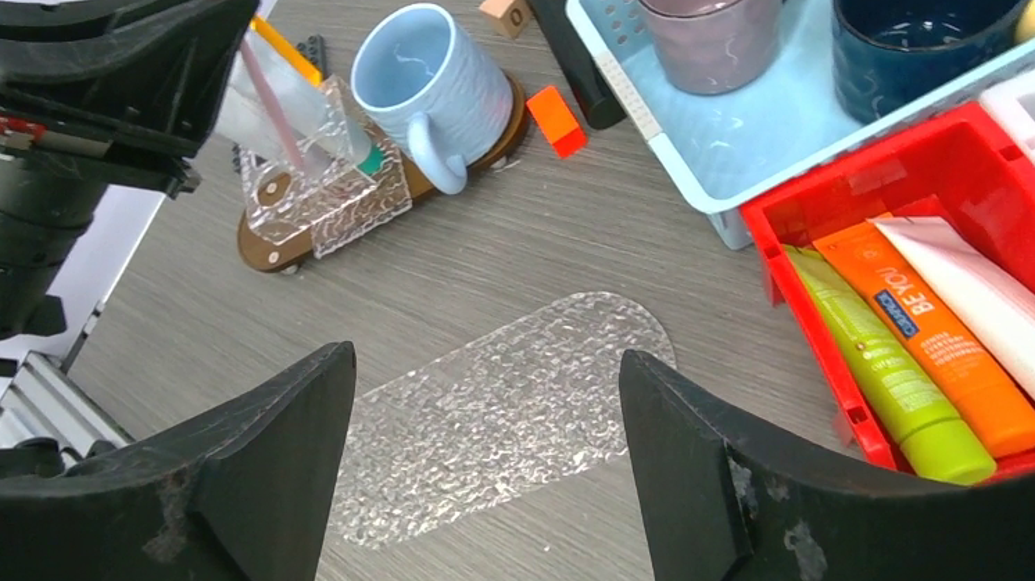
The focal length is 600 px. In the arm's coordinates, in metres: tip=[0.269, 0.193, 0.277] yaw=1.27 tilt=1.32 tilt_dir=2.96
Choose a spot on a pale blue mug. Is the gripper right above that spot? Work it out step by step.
Pale blue mug: at (432, 88)
Where the gripper would land: (674, 476)
Offset right in the picture ≈ -0.113 m
Offset up in the picture ≈ 0.249 m
Picture right, in the arm's axes = (cos(yaw), sin(yaw)) = (cos(1.27), sin(1.27)) = (0.296, 0.955)
Picture up, in the arm's axes = (-sin(yaw), cos(yaw)) = (-0.955, 0.296)
Move = offset right * picture right + offset up * picture up = -0.113 * (0.296, 0.955) + 0.249 * (-0.955, 0.296) = (-0.271, -0.034) m
New position = tip + move = (0.269, 0.193) + (-0.271, -0.034) = (-0.002, 0.159) m
Distance to move = sqrt((-0.271)^2 + (-0.034)^2) = 0.273 m
Lined up (within 0.02 m)? 0.273 >= 0.02, so no
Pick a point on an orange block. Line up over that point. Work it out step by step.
Orange block: at (550, 110)
Where the gripper would land: (674, 476)
Offset right in the picture ≈ -0.058 m
Offset up in the picture ≈ 0.274 m
Picture right, in the arm's axes = (cos(yaw), sin(yaw)) = (cos(1.27), sin(1.27)) = (0.296, 0.955)
Picture up, in the arm's axes = (-sin(yaw), cos(yaw)) = (-0.955, 0.296)
Move = offset right * picture right + offset up * picture up = -0.058 * (0.296, 0.955) + 0.274 * (-0.955, 0.296) = (-0.279, 0.026) m
New position = tip + move = (0.269, 0.193) + (-0.279, 0.026) = (-0.010, 0.219) m
Distance to move = sqrt((-0.279)^2 + 0.026^2) = 0.280 m
Lined up before the move (within 0.02 m)? 0.280 >= 0.02, so no
